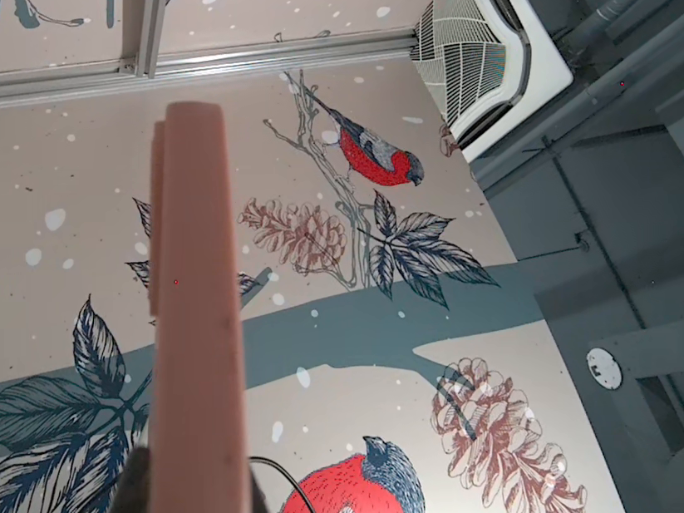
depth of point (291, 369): 83.4 centimetres.
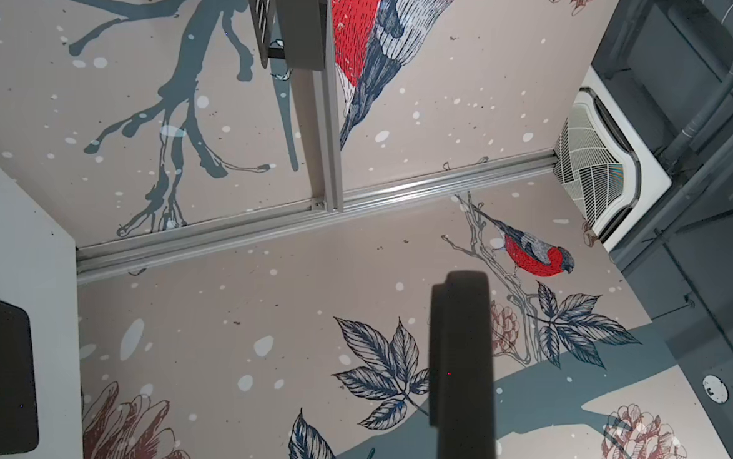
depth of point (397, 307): 77.1 centimetres.
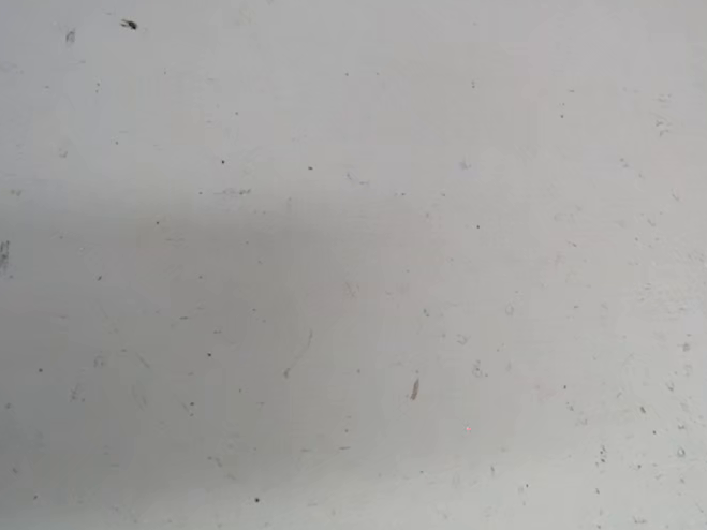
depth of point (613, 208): 35.0 centimetres.
